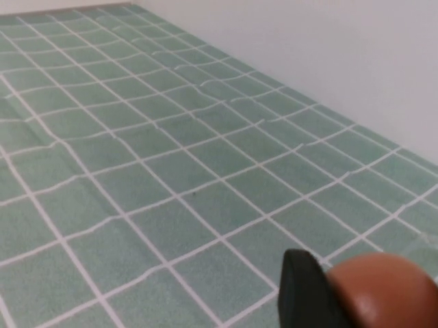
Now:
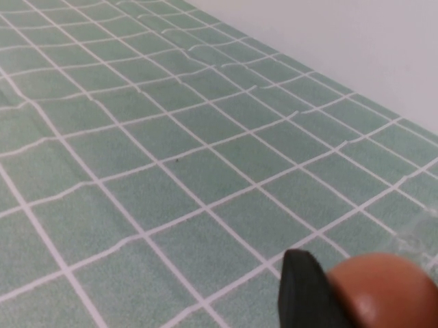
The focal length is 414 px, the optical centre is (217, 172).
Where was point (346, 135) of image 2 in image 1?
[349, 166]
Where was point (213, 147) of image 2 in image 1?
[226, 180]
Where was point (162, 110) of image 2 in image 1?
[178, 145]
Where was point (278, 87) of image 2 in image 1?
[284, 120]
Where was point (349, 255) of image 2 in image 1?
hidden
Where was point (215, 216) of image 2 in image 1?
[230, 246]
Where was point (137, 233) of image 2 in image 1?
[161, 263]
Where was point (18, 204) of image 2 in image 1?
[56, 238]
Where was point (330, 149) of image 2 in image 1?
[333, 180]
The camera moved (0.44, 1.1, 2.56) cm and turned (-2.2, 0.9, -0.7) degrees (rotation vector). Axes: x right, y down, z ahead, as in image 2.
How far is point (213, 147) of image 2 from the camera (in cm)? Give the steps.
In image 1: (226, 180)
Lens distortion: small
Without the rotation = (226, 180) rotated by (2.2, -0.9, 0.7) degrees = (219, 164)
Shift in y = 164 - 147 = 17 px
Pixels from centre = 164 - 172 = -8 px
Depth = (focal length × move down - pixels from centre × move ahead) / shift = (414 × 1.1 - (-8) × 2.56) / 17 = (455.4 - (-20.48)) / 17 = 475.88 / 17 = 28.0 cm
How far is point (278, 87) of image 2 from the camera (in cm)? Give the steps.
In image 1: (284, 120)
Lens distortion: small
Without the rotation = (284, 120) rotated by (2.2, -0.9, 0.7) degrees = (278, 105)
Shift in y = 105 - 87 = 18 px
Pixels from centre = 105 - 172 = -67 px
Depth = (focal length × move down - pixels from centre × move ahead) / shift = (414 × 1.1 - (-67) × 2.56) / 18 = (455.4 - (-171.52)) / 18 = 626.92 / 18 = 34.8 cm
